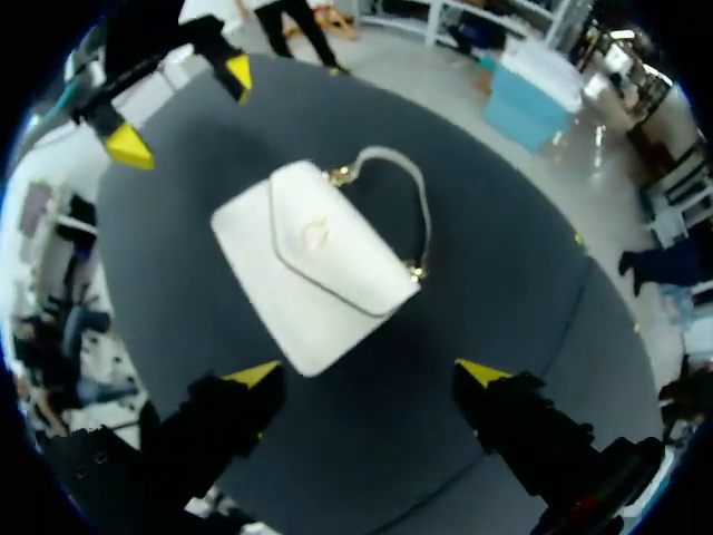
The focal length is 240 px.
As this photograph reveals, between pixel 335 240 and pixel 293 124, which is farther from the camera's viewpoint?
pixel 293 124

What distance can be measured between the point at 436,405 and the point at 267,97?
590 mm

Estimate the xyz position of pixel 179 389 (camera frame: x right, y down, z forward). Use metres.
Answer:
(-0.268, 0.159, 0.230)

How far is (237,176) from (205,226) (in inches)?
3.54

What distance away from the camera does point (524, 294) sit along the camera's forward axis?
0.837 feet

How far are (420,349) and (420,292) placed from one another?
62 mm

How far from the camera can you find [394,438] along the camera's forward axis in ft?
0.724

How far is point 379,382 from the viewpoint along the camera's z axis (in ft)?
0.774

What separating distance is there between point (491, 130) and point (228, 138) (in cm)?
47.1

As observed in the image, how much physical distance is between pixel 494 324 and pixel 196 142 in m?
0.599

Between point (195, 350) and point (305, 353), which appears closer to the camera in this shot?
point (305, 353)

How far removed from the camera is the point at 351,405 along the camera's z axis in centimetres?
23.1

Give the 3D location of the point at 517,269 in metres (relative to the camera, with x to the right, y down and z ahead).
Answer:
(0.192, -0.011, 0.263)

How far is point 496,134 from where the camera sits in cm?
31.9

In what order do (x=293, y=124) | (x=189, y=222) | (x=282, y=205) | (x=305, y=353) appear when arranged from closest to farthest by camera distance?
(x=305, y=353) < (x=282, y=205) < (x=189, y=222) < (x=293, y=124)

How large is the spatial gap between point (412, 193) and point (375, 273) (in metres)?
0.141

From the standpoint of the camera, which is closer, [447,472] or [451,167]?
[447,472]

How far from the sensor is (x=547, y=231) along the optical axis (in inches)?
10.86

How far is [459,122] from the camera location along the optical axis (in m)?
0.323

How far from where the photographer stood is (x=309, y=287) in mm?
203

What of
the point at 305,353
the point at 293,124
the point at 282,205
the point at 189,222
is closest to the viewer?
the point at 305,353

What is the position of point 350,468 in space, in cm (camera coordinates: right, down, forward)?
(-2.1, 22.3, 21.2)

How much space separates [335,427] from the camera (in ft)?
0.737
